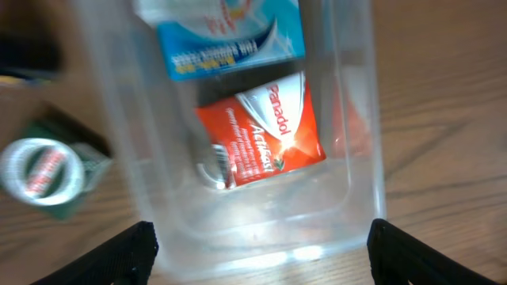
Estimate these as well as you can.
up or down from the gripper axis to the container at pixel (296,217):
Down
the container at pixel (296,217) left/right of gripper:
Right
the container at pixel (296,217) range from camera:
24.8 cm
